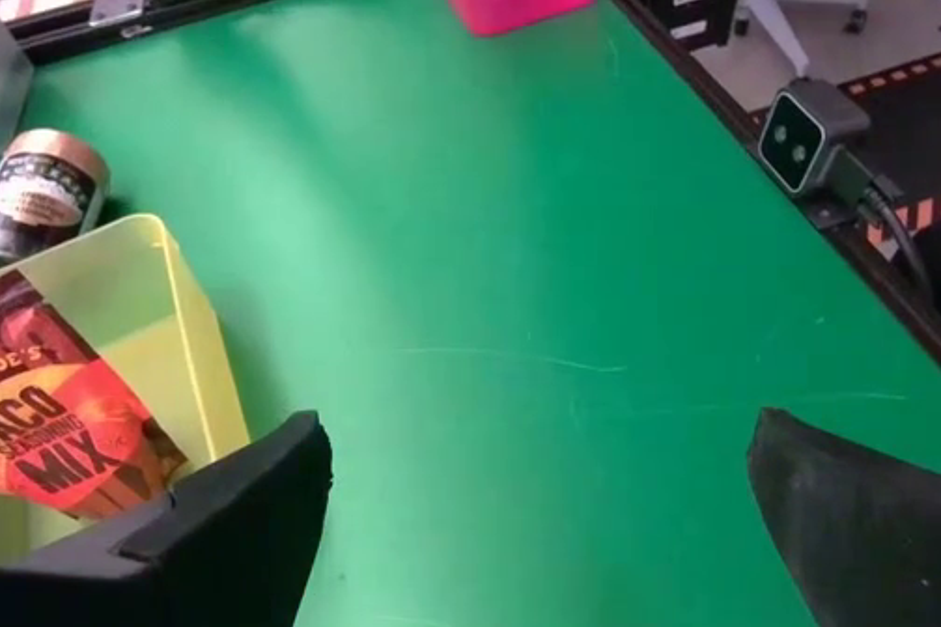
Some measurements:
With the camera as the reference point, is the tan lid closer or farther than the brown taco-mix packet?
farther

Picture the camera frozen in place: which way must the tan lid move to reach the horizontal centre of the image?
right

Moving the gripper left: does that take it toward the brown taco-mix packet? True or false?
true

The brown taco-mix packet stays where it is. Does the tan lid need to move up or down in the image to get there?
down

